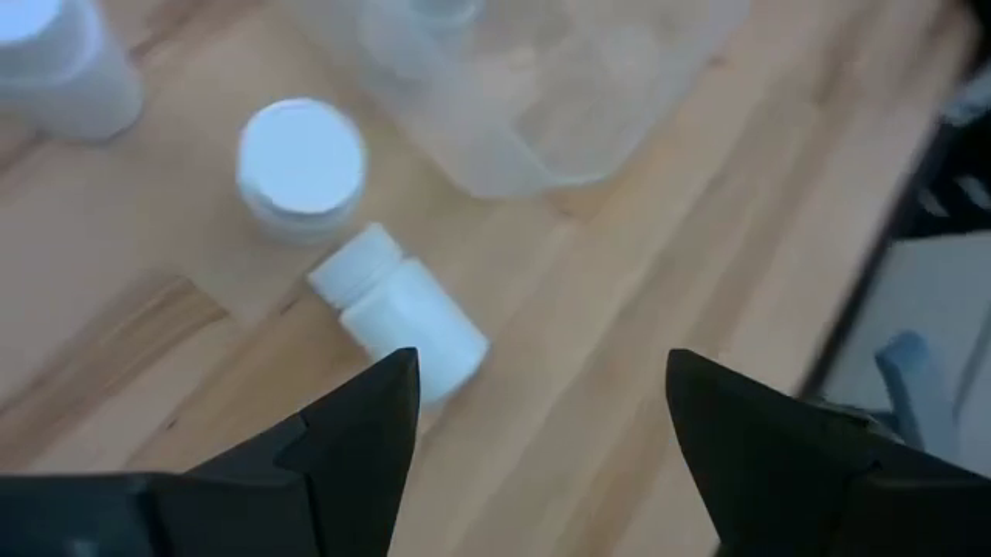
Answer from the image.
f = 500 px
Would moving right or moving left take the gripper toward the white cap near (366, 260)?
Left.
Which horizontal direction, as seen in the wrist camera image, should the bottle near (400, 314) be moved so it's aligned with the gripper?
Right.
